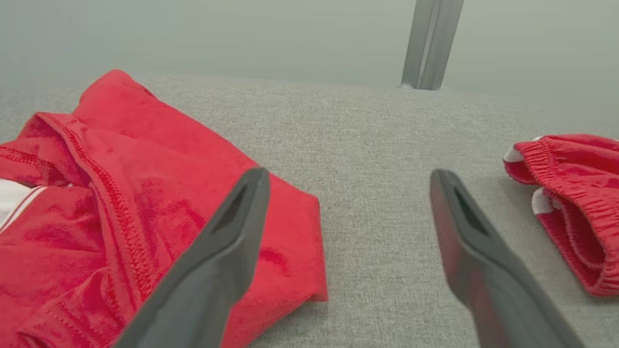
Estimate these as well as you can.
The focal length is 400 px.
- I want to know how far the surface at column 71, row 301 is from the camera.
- About 17.1 cm
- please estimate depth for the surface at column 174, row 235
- About 19.2 cm
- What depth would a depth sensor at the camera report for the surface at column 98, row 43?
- About 71.5 cm
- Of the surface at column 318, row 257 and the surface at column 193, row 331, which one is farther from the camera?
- The surface at column 318, row 257
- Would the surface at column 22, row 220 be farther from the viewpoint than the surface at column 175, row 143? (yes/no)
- No
